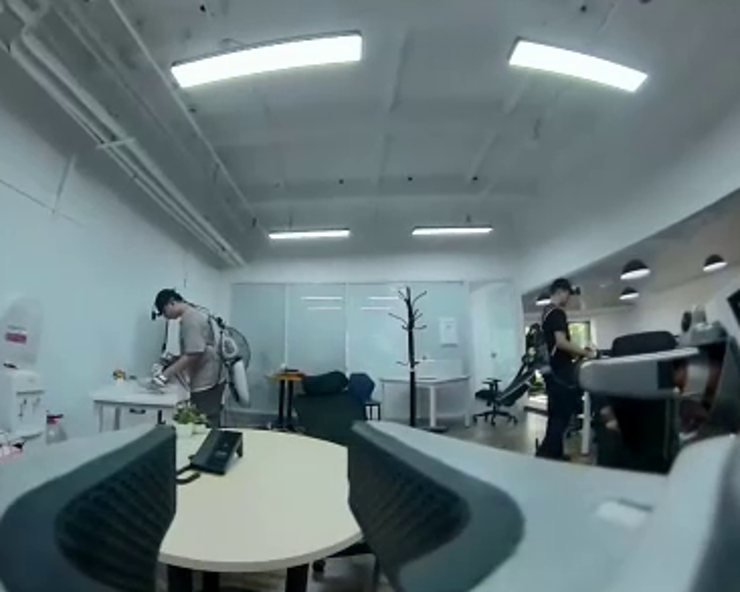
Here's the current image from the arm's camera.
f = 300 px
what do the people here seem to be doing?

working at tables wearing backpack gear

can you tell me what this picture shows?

it's an office-like room with a round table holding a desk phone and a small plant, a coat rack further back, and two people in caps standing at work on either side.

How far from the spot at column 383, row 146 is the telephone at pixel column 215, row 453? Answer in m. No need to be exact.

approximately 4.0 m

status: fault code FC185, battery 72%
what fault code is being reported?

the fault code is FC185.

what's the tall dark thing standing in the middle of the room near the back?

a coat rack

